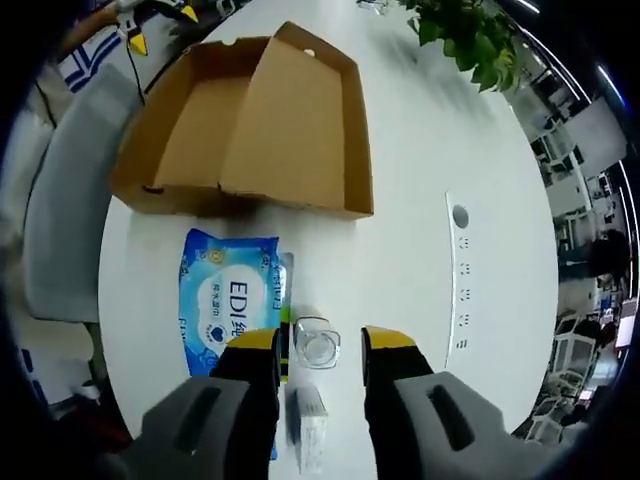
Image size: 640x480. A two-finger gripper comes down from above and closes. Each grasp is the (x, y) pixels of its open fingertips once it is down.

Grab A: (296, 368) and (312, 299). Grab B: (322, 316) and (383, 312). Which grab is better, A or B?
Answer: A

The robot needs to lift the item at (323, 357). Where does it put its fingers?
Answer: [[280, 334], [344, 337]]

